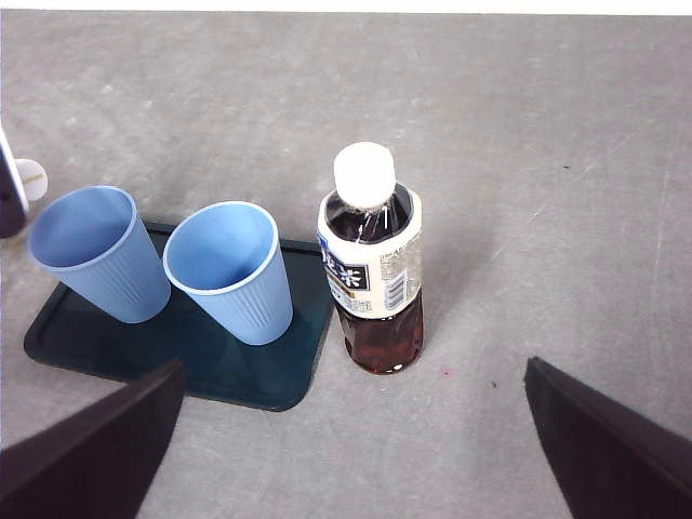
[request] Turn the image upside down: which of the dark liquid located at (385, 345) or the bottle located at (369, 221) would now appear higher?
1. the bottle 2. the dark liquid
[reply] 2. the dark liquid
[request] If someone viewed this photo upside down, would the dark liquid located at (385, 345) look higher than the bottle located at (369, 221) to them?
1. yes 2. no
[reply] 1. yes
